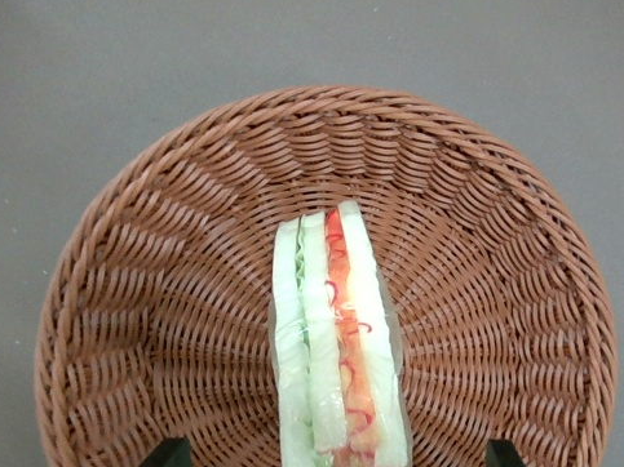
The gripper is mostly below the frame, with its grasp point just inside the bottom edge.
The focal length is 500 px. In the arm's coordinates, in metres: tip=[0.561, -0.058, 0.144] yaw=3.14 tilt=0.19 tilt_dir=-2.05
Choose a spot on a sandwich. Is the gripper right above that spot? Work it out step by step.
Sandwich: at (339, 360)
Where the gripper would land: (341, 432)
Error right in the image ≈ -0.001 m
Error up in the image ≈ 0.024 m
Image right, in the arm's axes = (cos(yaw), sin(yaw)) = (cos(3.14), sin(3.14)) = (-1.000, 0.002)
Image up, in the arm's axes = (-sin(yaw), cos(yaw)) = (-0.002, -1.000)
Move = error right × image right + error up × image up = -0.001 × (-1.000, 0.002) + 0.024 × (-0.002, -1.000) = (0.001, -0.024) m
New position = tip + move = (0.561, -0.058) + (0.001, -0.024) = (0.562, -0.082) m
Length of the move = √(0.001² + (-0.024)²) = 0.024 m
Lined up (within 0.02 m)? 0.024 ≥ 0.02, so no
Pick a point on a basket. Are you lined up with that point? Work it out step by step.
Basket: at (132, 307)
Where the gripper would land: (341, 432)
Error right in the image ≈ -0.112 m
Error up in the image ≈ 0.044 m
Image right, in the arm's axes = (cos(yaw), sin(yaw)) = (cos(3.14), sin(3.14)) = (-1.000, 0.002)
Image up, in the arm's axes = (-sin(yaw), cos(yaw)) = (-0.002, -1.000)
Move = error right × image right + error up × image up = -0.112 × (-1.000, 0.002) + 0.044 × (-0.002, -1.000) = (0.112, -0.044) m
New position = tip + move = (0.561, -0.058) + (0.112, -0.044) = (0.673, -0.102) m
Length of the move = √(0.112² + (-0.044)²) = 0.120 m
Lined up (within 0.02 m)? 0.120 ≥ 0.02, so no
